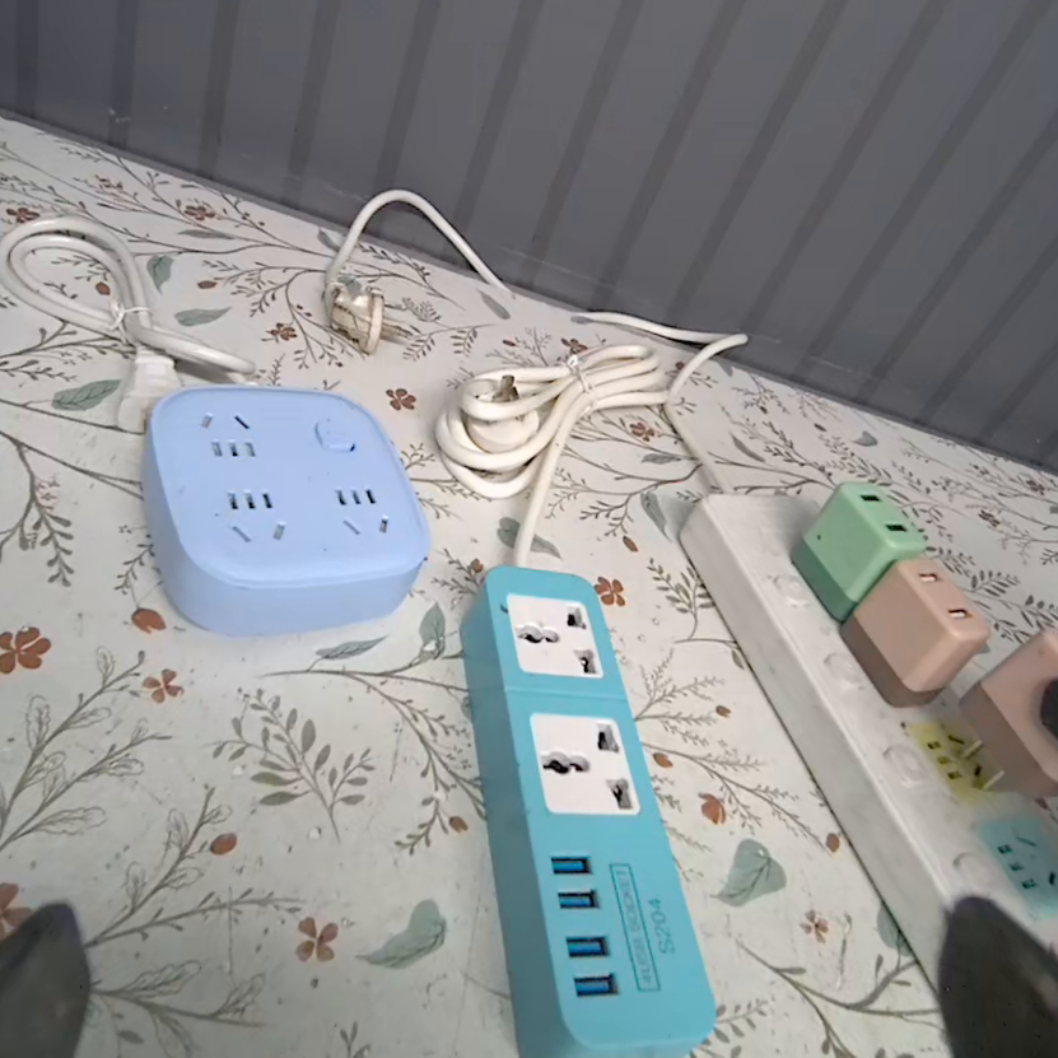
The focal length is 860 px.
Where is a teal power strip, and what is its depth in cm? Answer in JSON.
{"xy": [599, 935], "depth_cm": 24.7}
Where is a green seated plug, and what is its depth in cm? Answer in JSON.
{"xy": [861, 537], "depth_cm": 37.4}
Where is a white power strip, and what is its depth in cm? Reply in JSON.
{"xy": [946, 839], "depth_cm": 31.8}
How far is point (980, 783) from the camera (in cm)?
34.6
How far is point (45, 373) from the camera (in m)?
0.37
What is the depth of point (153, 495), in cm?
30.7
